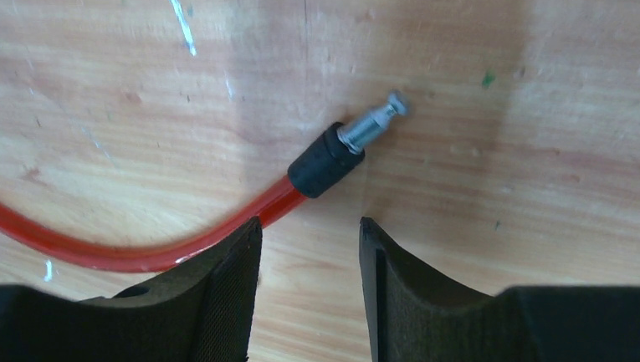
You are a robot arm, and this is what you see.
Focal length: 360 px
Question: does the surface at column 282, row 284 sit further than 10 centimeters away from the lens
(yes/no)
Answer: Yes.

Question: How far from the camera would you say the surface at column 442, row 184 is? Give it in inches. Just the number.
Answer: 5.1

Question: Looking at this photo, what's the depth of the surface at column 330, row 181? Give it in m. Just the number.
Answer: 0.136

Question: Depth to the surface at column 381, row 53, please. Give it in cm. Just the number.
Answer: 11.4

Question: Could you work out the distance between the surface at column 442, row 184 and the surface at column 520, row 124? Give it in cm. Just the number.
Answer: 3.3

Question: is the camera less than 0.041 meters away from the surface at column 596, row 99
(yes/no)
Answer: No.

